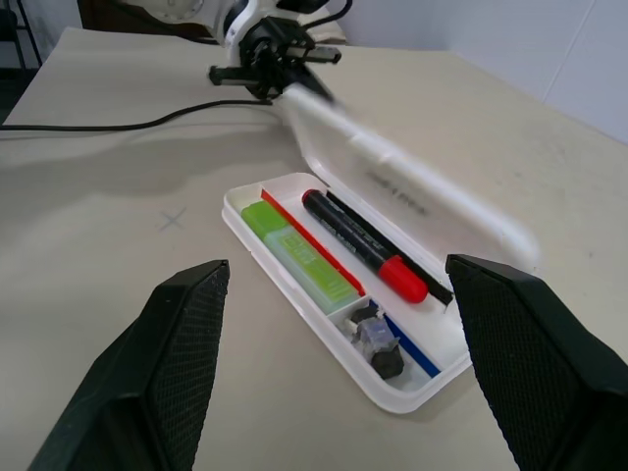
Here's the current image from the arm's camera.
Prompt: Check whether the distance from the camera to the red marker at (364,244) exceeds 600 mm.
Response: No.

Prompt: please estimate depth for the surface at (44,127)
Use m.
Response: Around 0.354 m.

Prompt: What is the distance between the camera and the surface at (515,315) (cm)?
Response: Around 7.2 cm.

